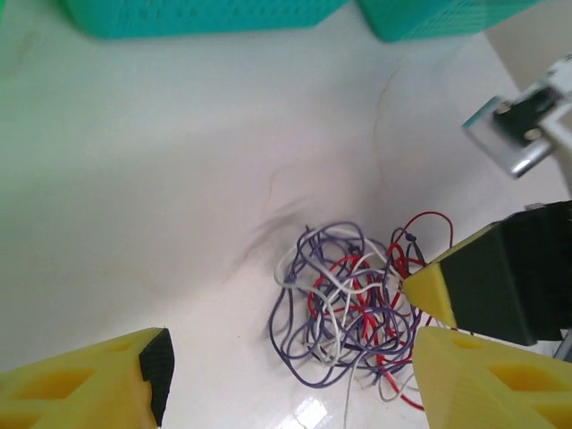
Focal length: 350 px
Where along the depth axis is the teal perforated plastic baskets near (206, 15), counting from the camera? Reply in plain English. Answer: Maybe 0.223 m.
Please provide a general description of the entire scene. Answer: The photograph shows a pale, smooth surface viewed from above, with a tangled heap of cords lying on it. Yellow and black parts, apparently belonging to a gripper, intrude from the lower corners and the right side. Teal containers stand along the top edge, and a blurred metallic and black object is visible at the upper right.
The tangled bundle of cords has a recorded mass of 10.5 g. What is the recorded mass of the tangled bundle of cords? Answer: 10.5 g
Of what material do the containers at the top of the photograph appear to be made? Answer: They appear to be made of plastic.
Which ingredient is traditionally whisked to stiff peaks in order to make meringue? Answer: Egg whites
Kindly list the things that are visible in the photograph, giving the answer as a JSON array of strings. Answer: ["tangled purple, white and red cords", "teal containers", "yellow and black gripper parts", "blurred metallic and black object", "pale surface"]
